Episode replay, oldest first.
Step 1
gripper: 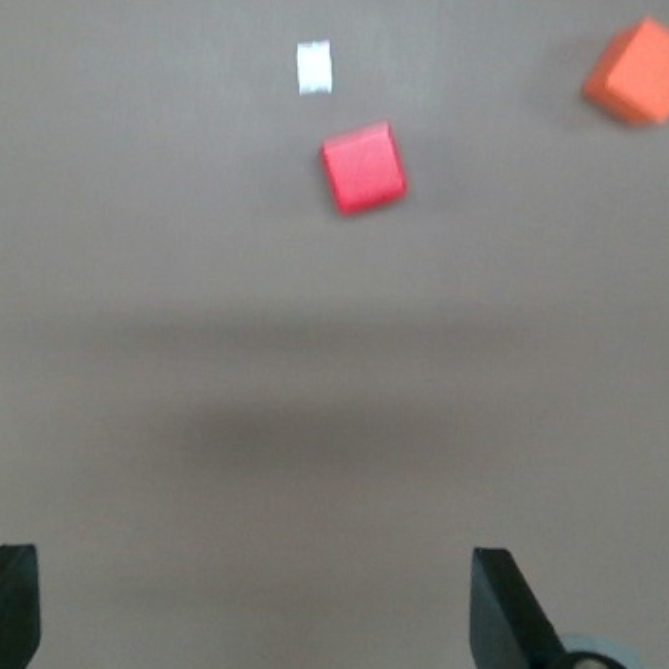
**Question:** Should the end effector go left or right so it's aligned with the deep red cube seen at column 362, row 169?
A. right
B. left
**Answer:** A

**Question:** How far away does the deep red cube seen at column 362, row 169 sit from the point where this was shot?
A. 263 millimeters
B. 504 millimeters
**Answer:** B

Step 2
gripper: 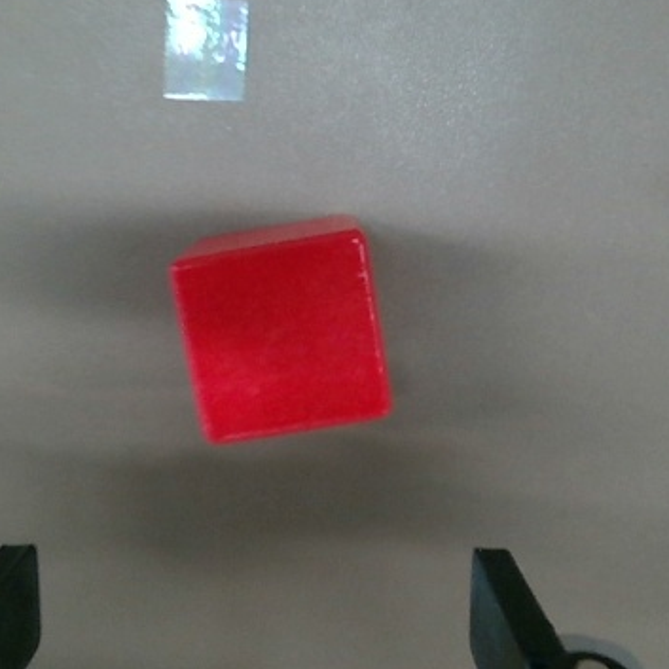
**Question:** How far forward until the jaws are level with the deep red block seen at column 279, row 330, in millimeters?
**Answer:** 23 millimeters.

